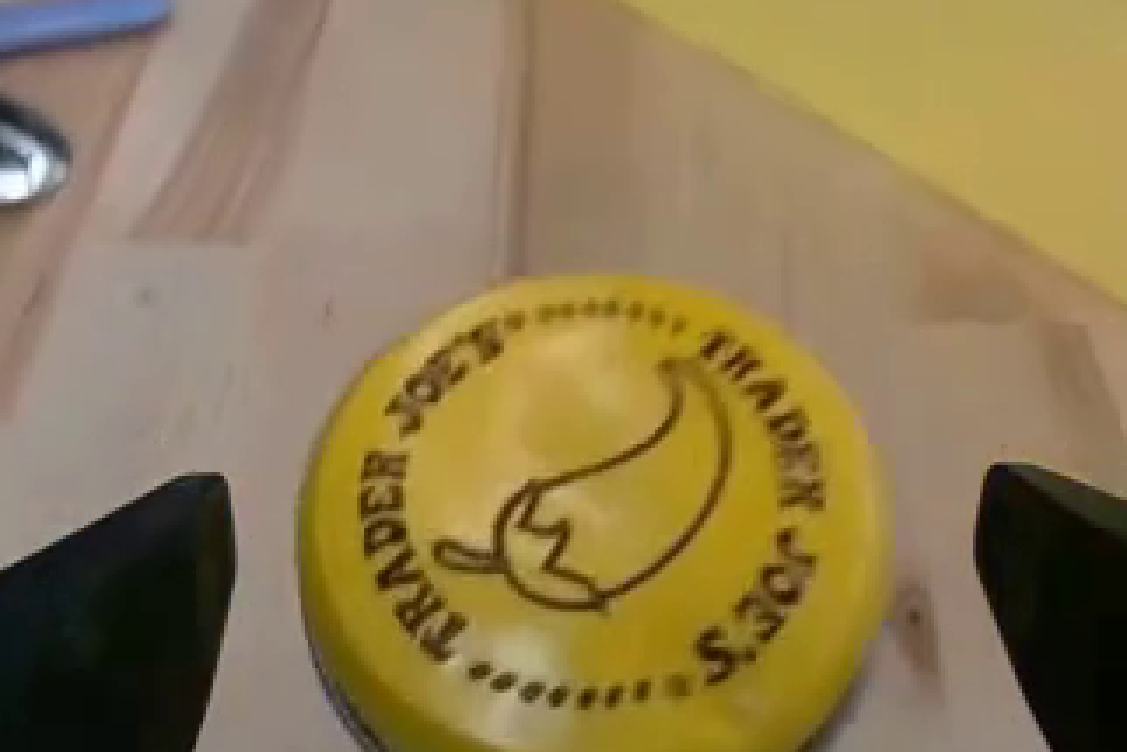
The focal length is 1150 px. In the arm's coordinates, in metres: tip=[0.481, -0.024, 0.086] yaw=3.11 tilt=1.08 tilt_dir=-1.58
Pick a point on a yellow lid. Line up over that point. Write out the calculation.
Yellow lid: pixel (596, 522)
Spot straight below the gripper: (638, 533)
Gap right in the image ≈ -0.005 m
Gap up in the image ≈ -0.010 m
Image right, in the arm's axes = (cos(yaw), sin(yaw)) = (cos(3.11), sin(3.11)) = (-1.000, 0.032)
Image up, in the arm's axes = (-sin(yaw), cos(yaw)) = (-0.032, -1.000)
Move = gap right × image right + gap up × image up = -0.005 × (-1.000, 0.032) + (-0.010) × (-0.032, -1.000) = (0.005, 0.010) m
New position = tip + move = (0.481, -0.024) + (0.005, 0.010) = (0.486, -0.014) m
Distance to move = √(0.005² + 0.010²) = 0.011 m
Lined up already (within 0.02 m)? 0.011 < 0.02, so yes
